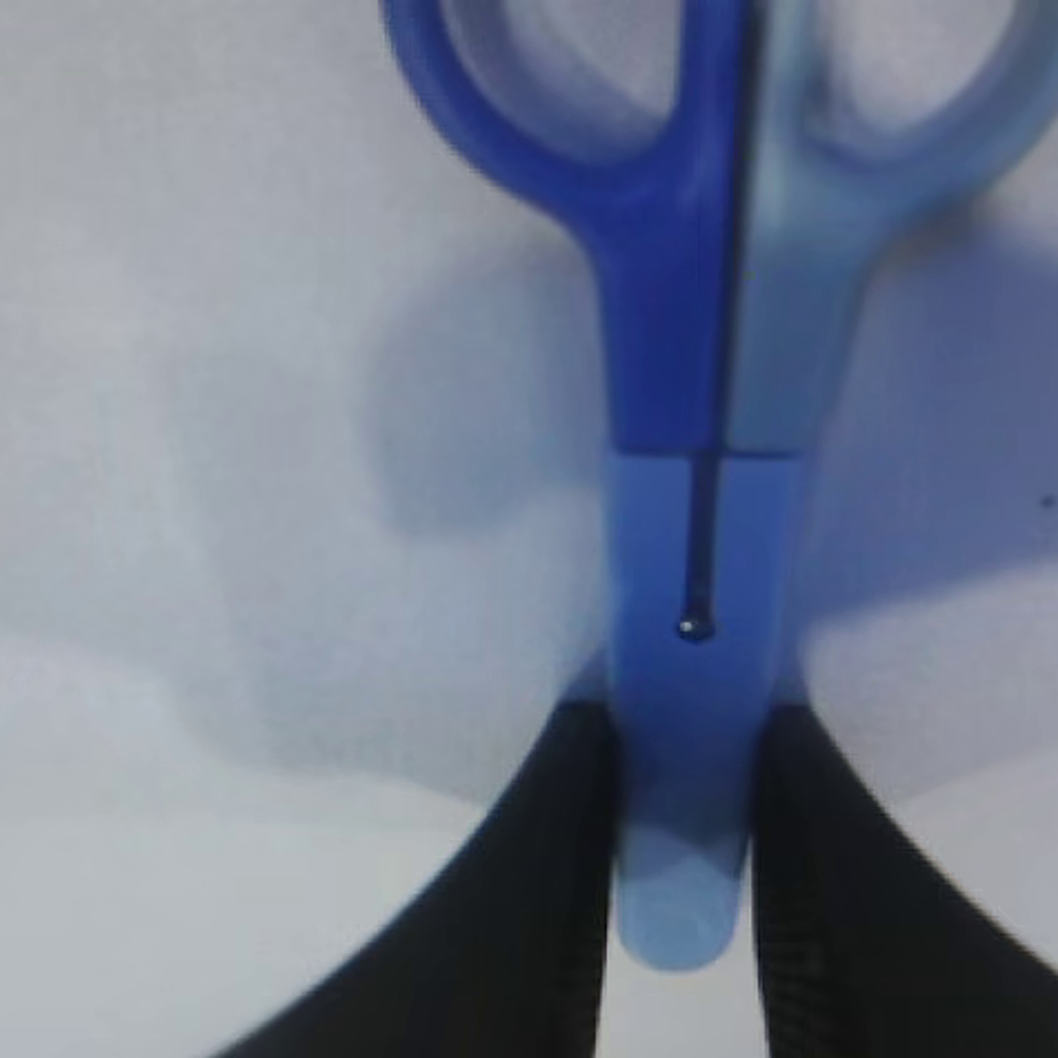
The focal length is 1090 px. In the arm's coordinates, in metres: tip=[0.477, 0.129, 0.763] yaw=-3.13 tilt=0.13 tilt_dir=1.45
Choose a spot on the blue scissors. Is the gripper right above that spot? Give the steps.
Blue scissors: pixel (707, 447)
Going straight down, the gripper lands at: (685, 784)
Gap right in the picture ≈ 0.002 m
Gap up in the picture ≈ 0.045 m
Picture right, in the arm's axes = (cos(yaw), sin(yaw)) = (cos(-3.13), sin(-3.13)) = (-1.000, -0.012)
Picture up, in the arm's axes = (-sin(yaw), cos(yaw)) = (0.012, -1.000)
Move = gap right × picture right + gap up × picture up = 0.002 × (-1.000, -0.012) + 0.045 × (0.012, -1.000) = (-0.001, -0.045) m
Goal = tip + move = (0.477, 0.129) + (-0.001, -0.045) = (0.476, 0.084) m
Length of the move = √((-0.001)² + (-0.045)²) = 0.045 m
Lined up (within 0.02 m)? 0.045 ≥ 0.02, so no
